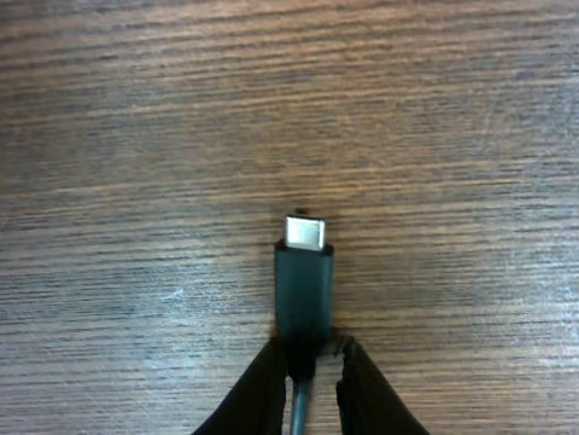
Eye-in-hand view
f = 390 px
Operator: How far is the point at (291,69) from where the picture was taken? (Unit: cm)
Robot: 7.1
Operator: Camera-to-point at (395,203) range? (Unit: cm)
Robot: 7.9
Operator: How far is it from the point at (291,69) over to the point at (385,71)? (Unit: cm)
Robot: 1.7
Operator: How far away from the viewer does the point at (113,381) sit? (Unit: cm)
Robot: 10.4
Operator: what depth is the point at (373,135) at
(Unit: cm)
Robot: 7.4
